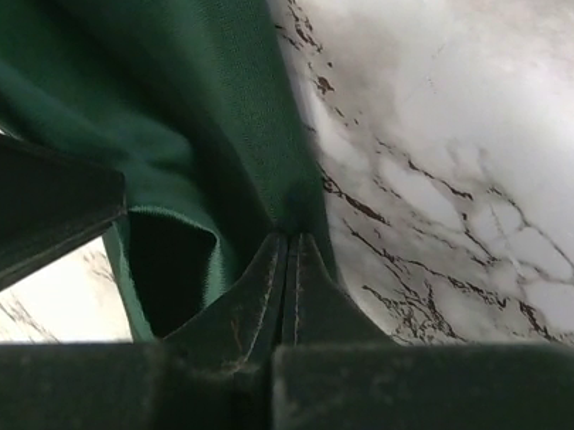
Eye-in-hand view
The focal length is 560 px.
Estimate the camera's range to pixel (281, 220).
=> approximately 144 mm
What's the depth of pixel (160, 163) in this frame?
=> approximately 148 mm
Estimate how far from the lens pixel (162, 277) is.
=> approximately 157 mm
